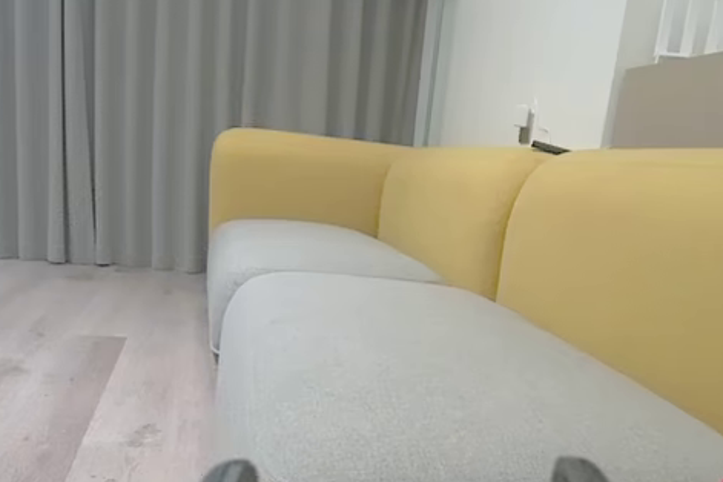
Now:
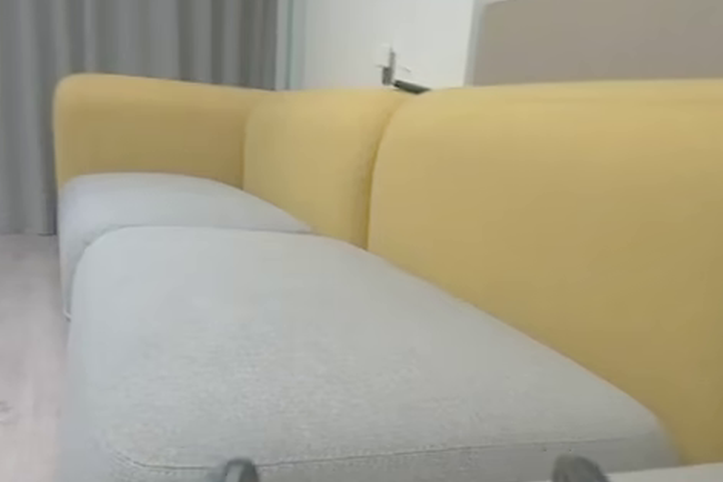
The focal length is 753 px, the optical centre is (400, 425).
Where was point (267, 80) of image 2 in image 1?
[407, 137]
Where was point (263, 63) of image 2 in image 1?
[404, 121]
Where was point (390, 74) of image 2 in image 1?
[528, 134]
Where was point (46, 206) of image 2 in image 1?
[197, 247]
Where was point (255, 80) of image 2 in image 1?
[395, 137]
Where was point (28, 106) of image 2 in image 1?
[187, 155]
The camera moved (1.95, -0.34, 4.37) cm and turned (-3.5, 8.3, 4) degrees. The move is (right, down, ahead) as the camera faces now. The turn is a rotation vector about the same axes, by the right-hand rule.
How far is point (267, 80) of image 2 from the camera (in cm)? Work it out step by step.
Match in image 1: (407, 137)
Lens distortion: small
With the camera's turn undone = (407, 137) rotated by (3.5, -8.3, -4) degrees = (273, 83)
Shift in x = 273 - 267 = 6 px, too small to triangulate
Depth by eye ≈ 337.1 cm
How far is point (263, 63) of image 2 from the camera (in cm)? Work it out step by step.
Match in image 1: (404, 121)
Lens distortion: small
With the camera's turn undone = (404, 121) rotated by (3.5, -8.3, -4) degrees = (269, 66)
Shift in x = 269 - 263 = 6 px, too small to triangulate
Depth by eye ≈ 334.1 cm
